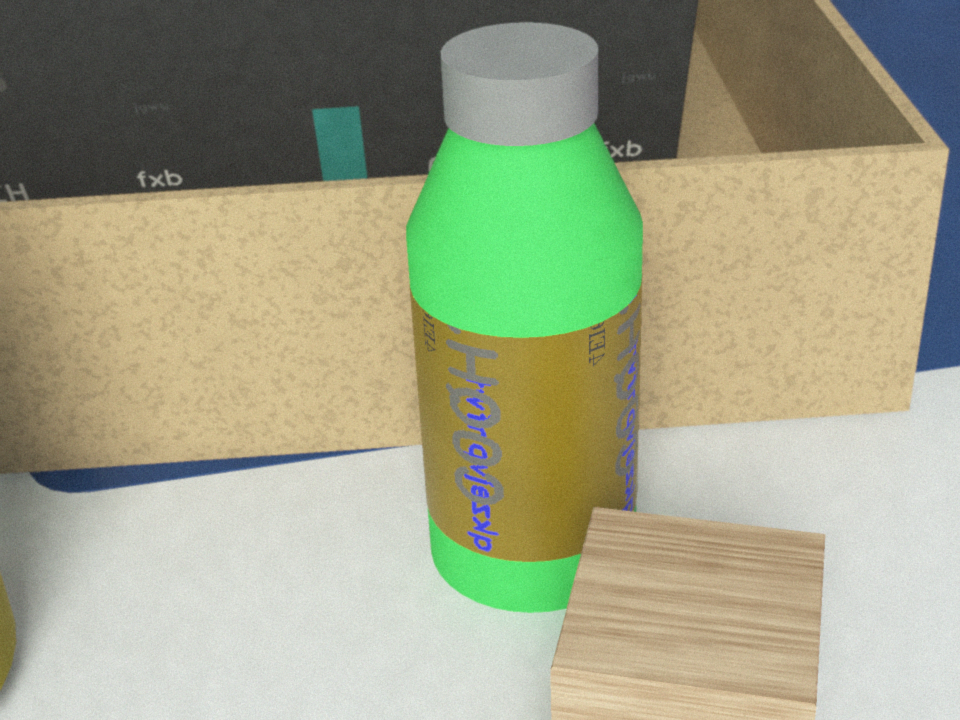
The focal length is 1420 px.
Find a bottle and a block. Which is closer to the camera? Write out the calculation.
Bottle: at (524, 317), depth ≈ 27.5 cm
Block: at (690, 622), depth ≈ 24.9 cm
Compare the depths: 24.9 < 27.5
Closer: block
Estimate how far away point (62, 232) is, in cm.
33.1
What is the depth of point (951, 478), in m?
0.350
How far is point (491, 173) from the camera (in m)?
0.269
